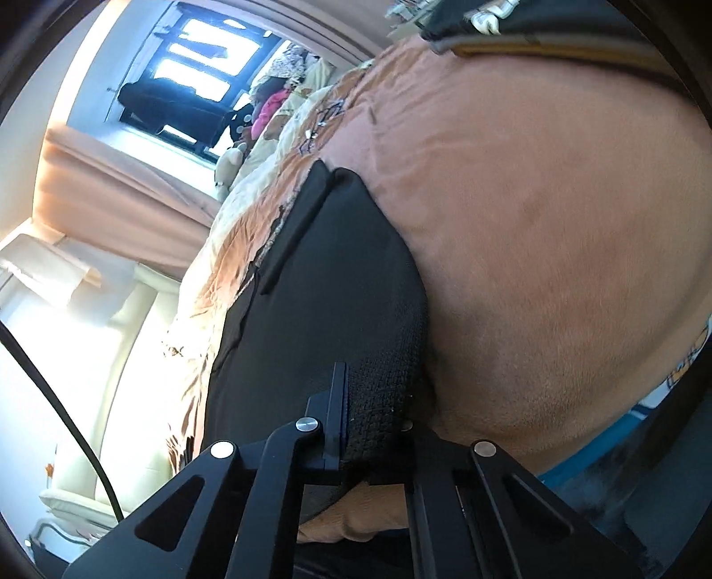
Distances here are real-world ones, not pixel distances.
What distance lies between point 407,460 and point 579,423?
0.07 m

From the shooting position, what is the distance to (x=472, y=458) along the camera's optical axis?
0.216 feet

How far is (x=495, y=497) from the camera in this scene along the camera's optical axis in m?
0.05

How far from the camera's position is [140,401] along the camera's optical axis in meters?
0.95

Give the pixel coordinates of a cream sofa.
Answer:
(111, 356)

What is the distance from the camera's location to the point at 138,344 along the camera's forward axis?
119.4 cm

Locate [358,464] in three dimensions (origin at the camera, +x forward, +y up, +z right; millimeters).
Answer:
(71, -48, 1)

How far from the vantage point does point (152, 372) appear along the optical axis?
111.7 cm

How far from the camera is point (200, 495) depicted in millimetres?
48

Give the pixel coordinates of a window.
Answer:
[200,58]

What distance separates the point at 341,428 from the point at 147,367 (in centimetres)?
153.8

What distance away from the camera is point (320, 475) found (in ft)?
0.23

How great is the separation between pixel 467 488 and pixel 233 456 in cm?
7.0

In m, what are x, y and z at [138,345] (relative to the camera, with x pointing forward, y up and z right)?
(1.193, -0.267, -1.208)

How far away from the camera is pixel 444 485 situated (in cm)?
5.6

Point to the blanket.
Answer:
[556,222]
